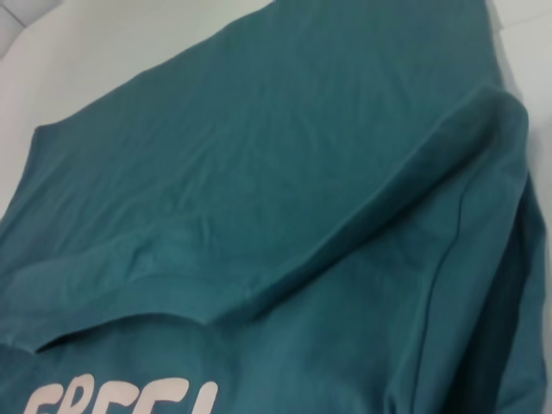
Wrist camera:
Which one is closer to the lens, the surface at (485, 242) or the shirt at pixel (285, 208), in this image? The surface at (485, 242).
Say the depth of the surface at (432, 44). Around 35.0 centimetres.
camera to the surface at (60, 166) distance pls I'd say 58.5 centimetres.
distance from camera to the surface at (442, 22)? 35.7 centimetres, roughly.
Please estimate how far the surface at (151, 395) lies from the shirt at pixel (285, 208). Approximately 13.7 centimetres.
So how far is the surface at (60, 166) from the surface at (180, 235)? ~27.1 centimetres
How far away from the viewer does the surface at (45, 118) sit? I'd say 71.3 centimetres.
